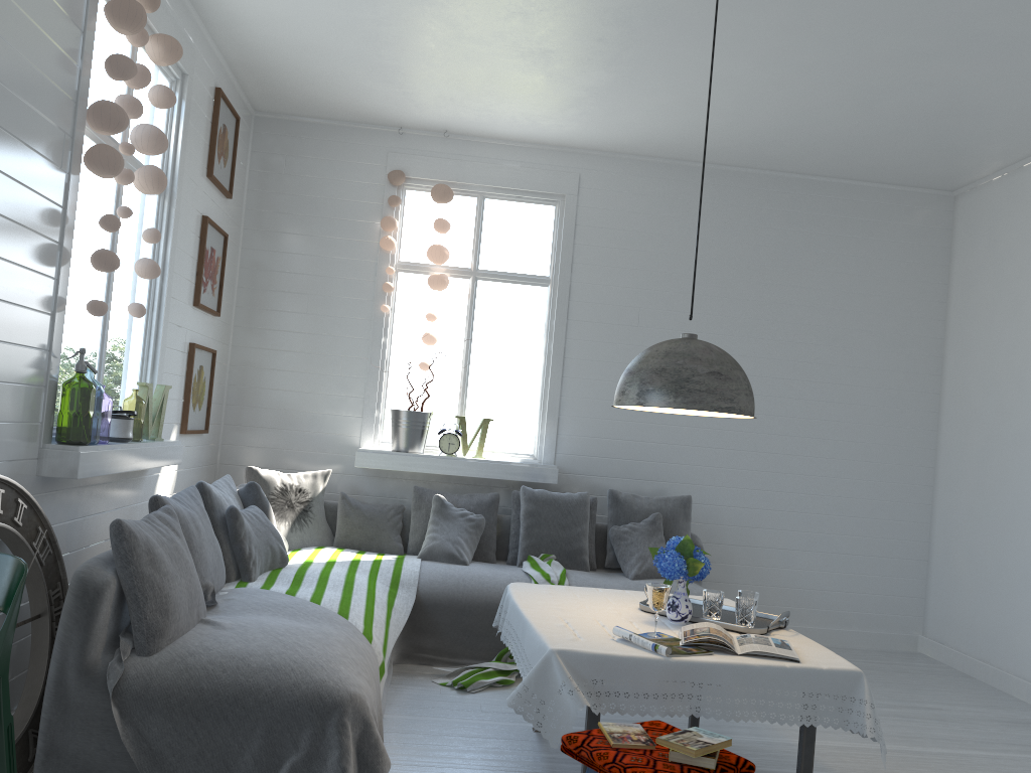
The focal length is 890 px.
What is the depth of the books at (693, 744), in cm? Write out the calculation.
Edges: (655, 740), (731, 745)
Physical size: about 21.8 cm
Size in the image = sqrt((731 - 655)^2 + (745 - 740)^2) = 76 px
Distance = focal length * physical size / size in the image = 890 * 21.8 / 76 = 255.3 cm
